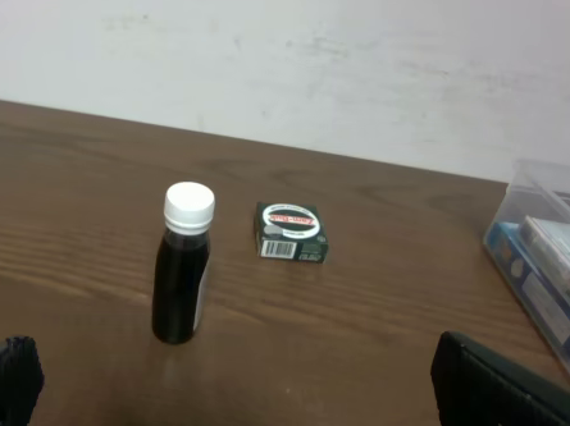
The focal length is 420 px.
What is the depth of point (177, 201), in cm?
24.3
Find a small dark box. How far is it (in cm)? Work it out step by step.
Location: (291, 236)
Opposite edges: (255, 230), (324, 234)
Span in the image = sqrt((324 - 255)^2 + (234 - 230)^2) = 69 px
Actual span: about 6.4 cm
Depth = focal length * actual span / span in the image = 420 * 6.4 / 69 = 39.0 cm
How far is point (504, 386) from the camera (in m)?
0.071
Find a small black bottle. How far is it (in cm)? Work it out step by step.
Location: (182, 260)
Opposite edges: (156, 259), (207, 266)
Span in the image = sqrt((207 - 156)^2 + (266 - 259)^2) = 51 px
Actual span: about 3.2 cm
Depth = focal length * actual span / span in the image = 420 * 3.2 / 51 = 26.4 cm
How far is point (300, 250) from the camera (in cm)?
38.3
